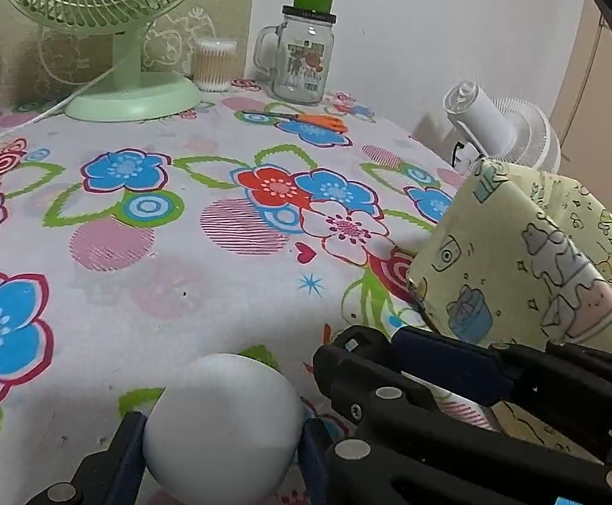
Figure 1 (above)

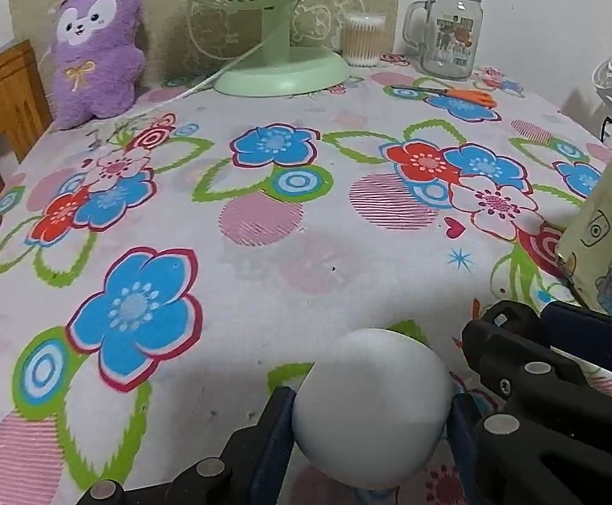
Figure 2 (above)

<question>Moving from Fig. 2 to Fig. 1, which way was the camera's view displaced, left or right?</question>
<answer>right</answer>
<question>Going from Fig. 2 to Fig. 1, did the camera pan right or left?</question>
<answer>right</answer>
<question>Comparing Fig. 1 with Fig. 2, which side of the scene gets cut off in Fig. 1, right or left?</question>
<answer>left</answer>
